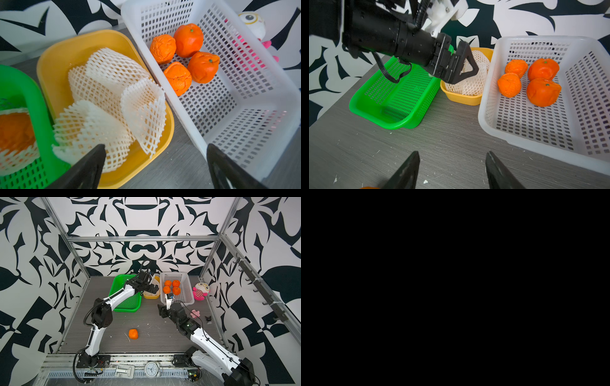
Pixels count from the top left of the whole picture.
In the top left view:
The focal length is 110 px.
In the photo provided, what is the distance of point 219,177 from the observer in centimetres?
7.9

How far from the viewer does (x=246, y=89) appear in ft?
0.94

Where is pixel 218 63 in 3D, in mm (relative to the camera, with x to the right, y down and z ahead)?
(148, -58, 239)

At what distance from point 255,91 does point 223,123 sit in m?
0.12

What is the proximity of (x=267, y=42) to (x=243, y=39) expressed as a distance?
147mm

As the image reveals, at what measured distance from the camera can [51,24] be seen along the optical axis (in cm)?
24.0

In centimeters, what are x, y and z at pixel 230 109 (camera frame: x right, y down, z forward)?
(21.5, 4.8, 29.2)

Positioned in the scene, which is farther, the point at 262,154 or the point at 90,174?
the point at 262,154

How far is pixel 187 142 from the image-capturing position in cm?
24.2

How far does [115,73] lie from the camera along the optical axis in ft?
0.59

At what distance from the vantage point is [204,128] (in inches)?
10.40

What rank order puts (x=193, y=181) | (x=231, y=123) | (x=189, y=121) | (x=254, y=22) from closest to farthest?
(x=189, y=121) → (x=193, y=181) → (x=231, y=123) → (x=254, y=22)

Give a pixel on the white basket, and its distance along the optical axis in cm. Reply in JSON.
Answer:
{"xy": [228, 106], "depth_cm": 29.5}

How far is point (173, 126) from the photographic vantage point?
0.594 ft

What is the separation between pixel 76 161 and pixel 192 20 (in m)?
0.39

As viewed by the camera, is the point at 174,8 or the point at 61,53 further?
the point at 174,8

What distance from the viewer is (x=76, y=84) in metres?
0.20

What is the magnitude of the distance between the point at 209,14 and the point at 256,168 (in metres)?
0.32
